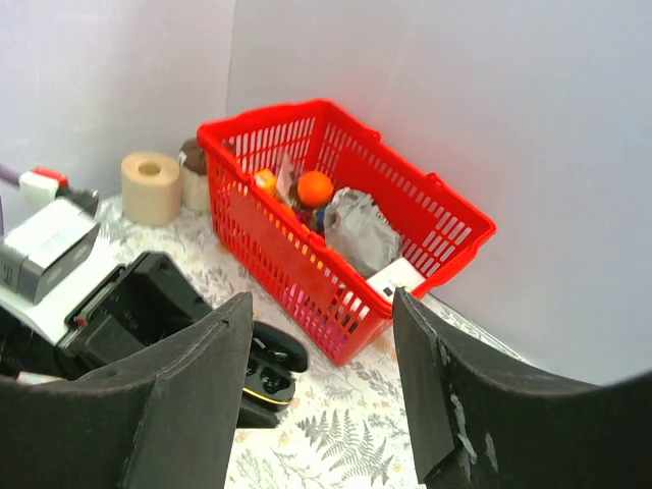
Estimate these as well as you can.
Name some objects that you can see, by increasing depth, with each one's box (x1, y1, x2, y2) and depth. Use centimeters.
- beige tape roll: [121, 152, 181, 226], 73.3 cm
- clear plastic bag: [324, 187, 401, 278], 73.3 cm
- red plastic basket: [198, 100, 496, 366], 75.3 cm
- yellow object: [254, 169, 276, 197], 80.1 cm
- beige tape roll: [180, 166, 210, 212], 81.4 cm
- orange ball: [297, 170, 334, 209], 83.6 cm

